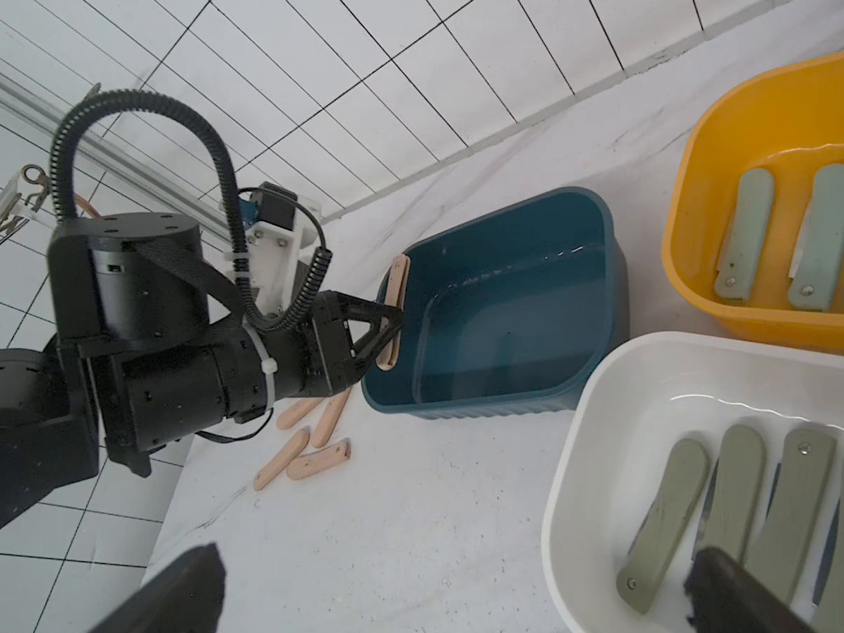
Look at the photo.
What is the projected distance from the fingertips to the white box at pixel (593, 408) along the approach direction?
(A) 29.0 centimeters (B) 17.4 centimeters (C) 48.3 centimeters
(B)
In order to align with the white box at pixel (593, 408), should the arm translate left or right?
(A) right (B) left
(A)
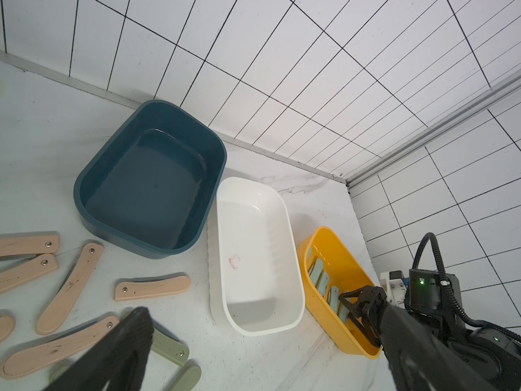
What is the projected distance from the fingertips to the white box at pixel (255, 189) along the approach direction?
(A) 36.3 centimeters (B) 17.6 centimeters
(A)
In order to align with the white box at pixel (255, 189), should the arm translate left or right?
(A) left (B) right
(A)
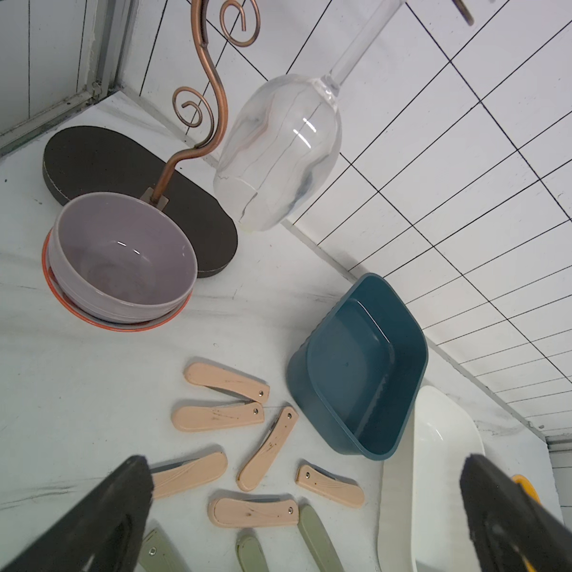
What is the projected distance from the fingertips to the grey bowl at pixel (121, 258) along the approach direction?
(A) 36.3 centimeters (B) 22.4 centimeters (C) 13.8 centimeters
(B)
In order to align with the grey bowl at pixel (121, 258), should the arm translate left or right?
(A) right (B) left
(B)
